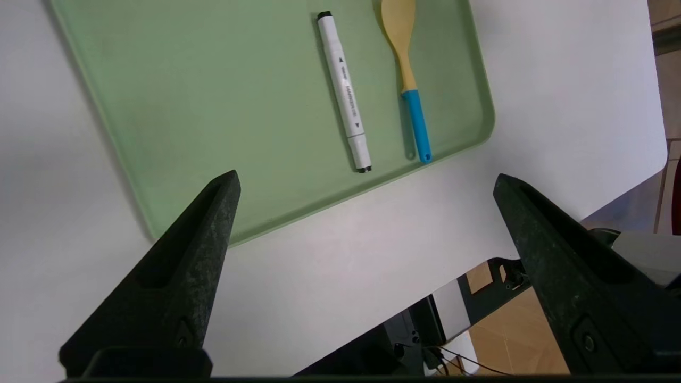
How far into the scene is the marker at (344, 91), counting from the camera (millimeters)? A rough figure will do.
320 mm.

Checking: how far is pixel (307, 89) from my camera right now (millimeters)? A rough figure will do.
321 mm.

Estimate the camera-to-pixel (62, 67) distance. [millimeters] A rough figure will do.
248 mm.

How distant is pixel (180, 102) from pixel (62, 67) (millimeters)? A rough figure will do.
81 mm.

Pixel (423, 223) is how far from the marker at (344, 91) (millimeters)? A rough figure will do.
167 mm.

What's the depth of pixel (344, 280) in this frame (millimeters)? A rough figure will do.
345 mm.

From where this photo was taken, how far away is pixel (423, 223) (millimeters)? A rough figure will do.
381 mm.

